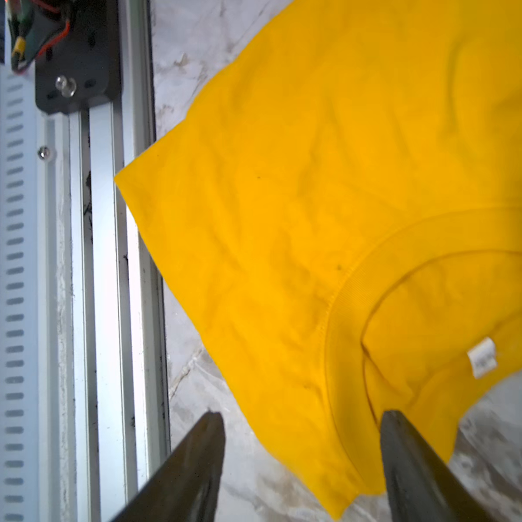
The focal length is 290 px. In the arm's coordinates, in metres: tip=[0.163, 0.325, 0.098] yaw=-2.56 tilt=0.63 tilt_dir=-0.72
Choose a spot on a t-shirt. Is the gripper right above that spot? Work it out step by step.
T-shirt: pixel (344, 180)
Where the gripper would land: (327, 379)
Gap right in the image ≈ 0.010 m
Gap up in the image ≈ 0.102 m
Image right, in the arm's axes = (cos(yaw), sin(yaw)) = (cos(-2.56), sin(-2.56)) = (-0.836, -0.549)
Image up, in the arm's axes = (-sin(yaw), cos(yaw)) = (0.549, -0.836)
Move = gap right × image right + gap up × image up = 0.010 × (-0.836, -0.549) + 0.102 × (0.549, -0.836) = (0.048, -0.091) m
Goal = tip + move = (0.163, 0.325) + (0.048, -0.091) = (0.211, 0.234) m
Distance to move = √(0.048² + (-0.091)²) = 0.103 m
Lined up (within 0.02 m)? 0.103 ≥ 0.02, so no
